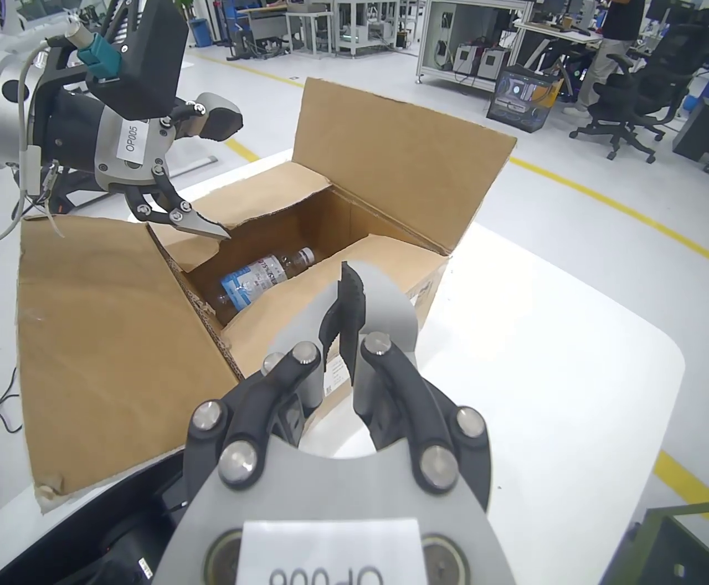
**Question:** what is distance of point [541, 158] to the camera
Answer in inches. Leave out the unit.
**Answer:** 73.5

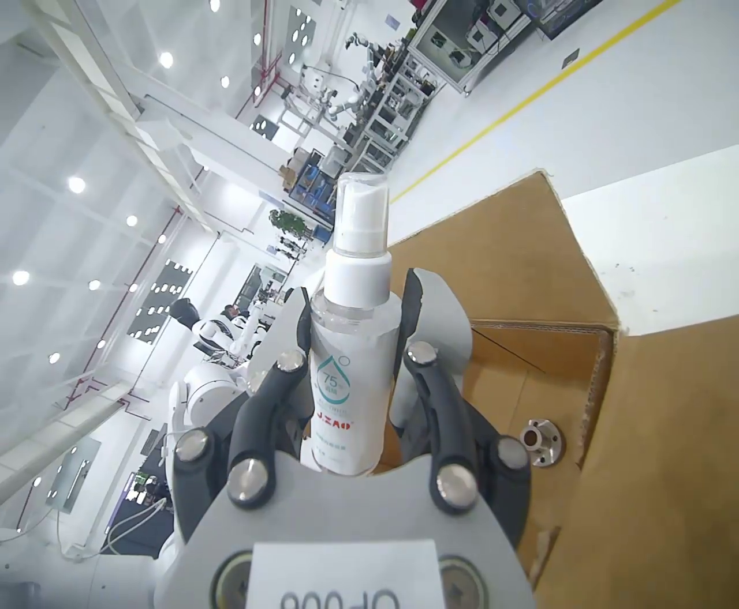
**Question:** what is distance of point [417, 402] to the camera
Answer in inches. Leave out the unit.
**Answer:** 3.3

